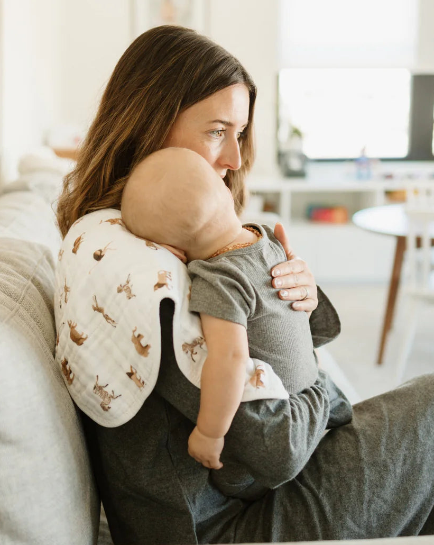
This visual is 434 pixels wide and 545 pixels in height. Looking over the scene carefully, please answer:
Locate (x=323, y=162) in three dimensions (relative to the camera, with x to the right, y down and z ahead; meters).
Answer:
(0.79, -0.81, 5.13)

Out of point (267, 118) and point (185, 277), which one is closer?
point (185, 277)

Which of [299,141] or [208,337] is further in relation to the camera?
[299,141]

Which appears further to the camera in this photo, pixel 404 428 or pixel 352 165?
pixel 352 165

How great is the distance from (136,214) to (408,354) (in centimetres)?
263

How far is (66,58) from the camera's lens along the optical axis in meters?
4.79

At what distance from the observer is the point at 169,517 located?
1.00 metres

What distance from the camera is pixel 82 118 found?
16.0ft

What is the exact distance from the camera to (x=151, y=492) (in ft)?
3.25

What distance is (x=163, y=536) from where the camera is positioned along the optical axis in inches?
39.7

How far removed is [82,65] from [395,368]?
3.01 metres

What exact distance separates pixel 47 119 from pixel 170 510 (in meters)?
3.52

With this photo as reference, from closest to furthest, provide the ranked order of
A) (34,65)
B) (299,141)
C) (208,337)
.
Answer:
1. (208,337)
2. (34,65)
3. (299,141)

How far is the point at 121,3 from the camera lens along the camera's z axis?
4.79 m

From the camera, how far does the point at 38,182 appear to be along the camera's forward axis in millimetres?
2254

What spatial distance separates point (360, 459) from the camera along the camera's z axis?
1084mm

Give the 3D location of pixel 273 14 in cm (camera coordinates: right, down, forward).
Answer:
(39, -179, 483)

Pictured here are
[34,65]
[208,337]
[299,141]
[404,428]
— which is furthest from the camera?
[299,141]

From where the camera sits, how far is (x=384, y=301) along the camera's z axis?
174 inches

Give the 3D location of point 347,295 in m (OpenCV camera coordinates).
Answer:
(0.86, 0.15, 4.56)

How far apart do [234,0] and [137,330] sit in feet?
14.4

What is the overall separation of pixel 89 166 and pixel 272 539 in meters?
0.67

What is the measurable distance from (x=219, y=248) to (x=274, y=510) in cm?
41
